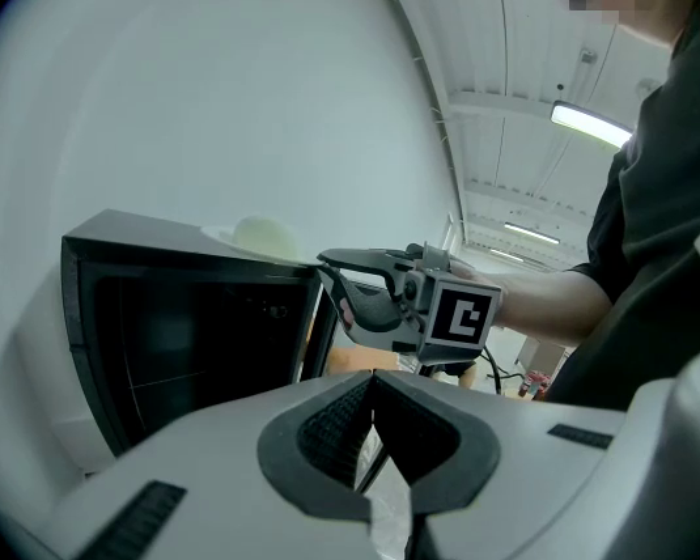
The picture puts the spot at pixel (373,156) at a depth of 1.173m.
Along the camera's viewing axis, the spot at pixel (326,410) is 0.072m out.
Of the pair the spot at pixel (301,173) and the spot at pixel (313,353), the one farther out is the spot at pixel (301,173).
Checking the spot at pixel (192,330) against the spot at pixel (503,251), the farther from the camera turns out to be the spot at pixel (503,251).
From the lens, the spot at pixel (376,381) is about 0.098m away.
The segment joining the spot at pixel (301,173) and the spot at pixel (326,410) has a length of 0.968m.
